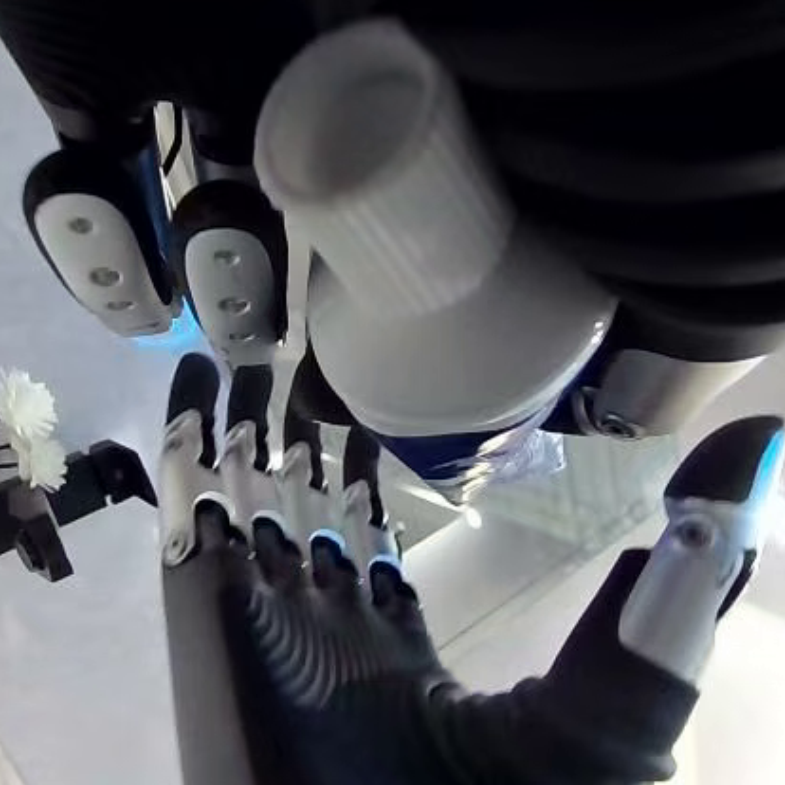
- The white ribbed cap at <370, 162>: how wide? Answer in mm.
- Just about 19 mm.
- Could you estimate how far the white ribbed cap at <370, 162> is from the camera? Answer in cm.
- About 5.3 cm.
